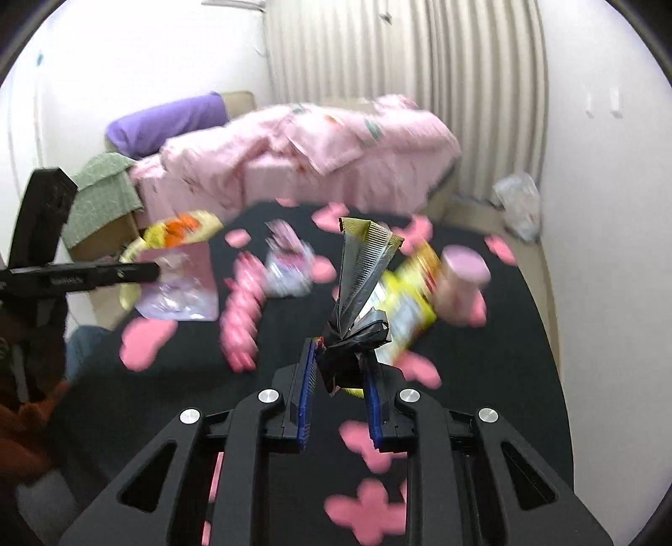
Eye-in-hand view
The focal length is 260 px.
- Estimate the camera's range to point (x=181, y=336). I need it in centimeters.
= 24.4
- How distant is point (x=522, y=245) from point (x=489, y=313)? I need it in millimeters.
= 1489
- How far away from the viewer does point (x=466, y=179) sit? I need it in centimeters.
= 189.2
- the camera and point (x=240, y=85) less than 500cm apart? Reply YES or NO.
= YES
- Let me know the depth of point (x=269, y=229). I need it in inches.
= 17.0
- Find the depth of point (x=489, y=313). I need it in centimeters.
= 27.9
